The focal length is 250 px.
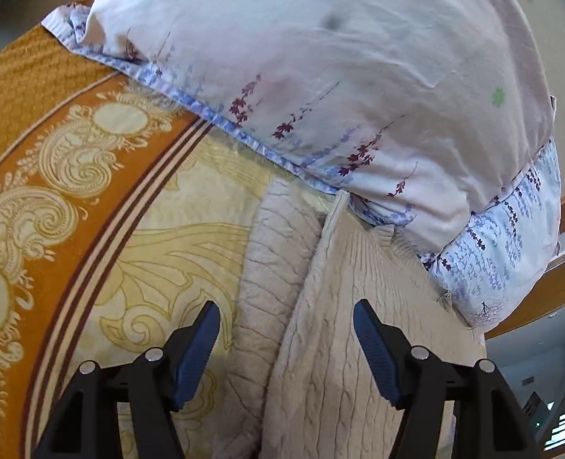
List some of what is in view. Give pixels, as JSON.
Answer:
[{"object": "beige cable-knit sweater", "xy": [329, 344]}]

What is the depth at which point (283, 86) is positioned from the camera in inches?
5.79

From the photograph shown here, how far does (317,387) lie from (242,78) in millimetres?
204

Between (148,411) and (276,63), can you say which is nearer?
(148,411)

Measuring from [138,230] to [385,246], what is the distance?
0.23 meters

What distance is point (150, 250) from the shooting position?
117mm

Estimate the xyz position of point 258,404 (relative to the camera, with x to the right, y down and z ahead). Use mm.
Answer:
(-12, 83, 96)

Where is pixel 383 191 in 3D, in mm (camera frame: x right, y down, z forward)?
(94, -37, 216)

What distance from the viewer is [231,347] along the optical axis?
11.8cm

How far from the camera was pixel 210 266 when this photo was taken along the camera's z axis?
0.14 m

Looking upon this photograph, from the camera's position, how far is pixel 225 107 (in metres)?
0.17

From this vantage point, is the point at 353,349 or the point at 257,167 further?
the point at 257,167

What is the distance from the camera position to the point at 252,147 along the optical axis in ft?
0.67

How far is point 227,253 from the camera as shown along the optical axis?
0.15 m

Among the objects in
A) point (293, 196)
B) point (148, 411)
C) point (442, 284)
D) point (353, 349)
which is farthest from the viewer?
point (442, 284)

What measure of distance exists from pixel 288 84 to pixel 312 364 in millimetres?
179

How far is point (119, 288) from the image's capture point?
9.8 cm

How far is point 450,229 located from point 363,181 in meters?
0.15
